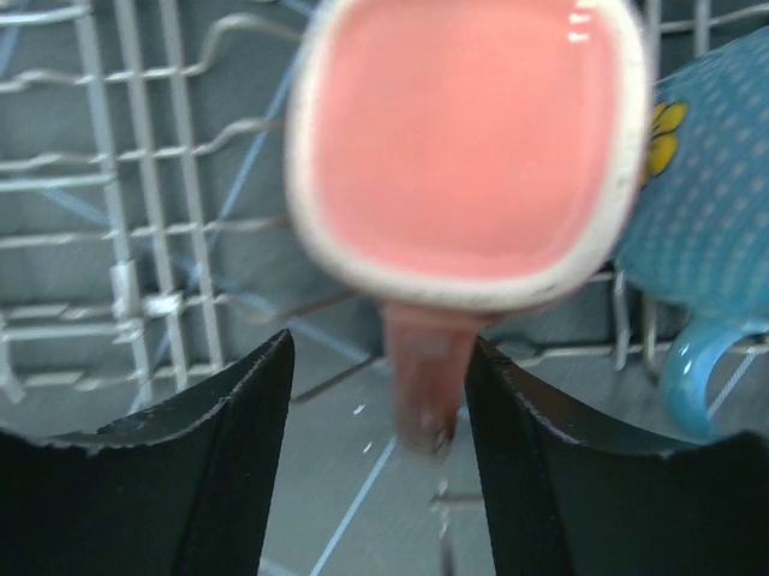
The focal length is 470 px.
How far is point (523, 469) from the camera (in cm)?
8.8
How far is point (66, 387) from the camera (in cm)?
19.5
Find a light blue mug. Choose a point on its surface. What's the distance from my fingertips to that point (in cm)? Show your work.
Where the fingertips would meet: at (377, 344), depth ~ 14.9 cm
Light blue mug: at (692, 246), depth ~ 11.7 cm
Forward = object depth - fingertip depth = 11.7 - 14.9 = -3.2 cm
Right of the fingertips ~ 8.0 cm
Down from the fingertips ~ -2.8 cm
Total distance = sqrt(forward**2 + right**2 + down**2) = sqrt((-3.2)**2 + 8.0**2 + (-2.8)**2) = 9.1 cm
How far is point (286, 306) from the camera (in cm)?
18.5
